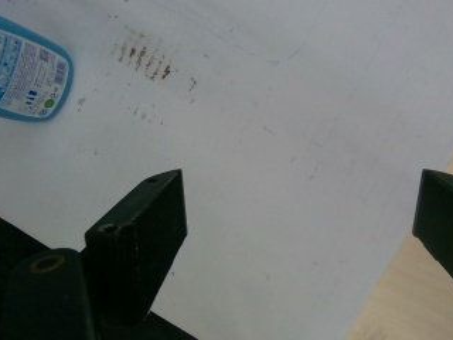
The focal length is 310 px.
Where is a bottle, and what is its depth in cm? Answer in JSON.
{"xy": [23, 68], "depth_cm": 28.0}
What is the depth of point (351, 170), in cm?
32.5
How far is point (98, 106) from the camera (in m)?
0.343
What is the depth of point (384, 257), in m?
0.324
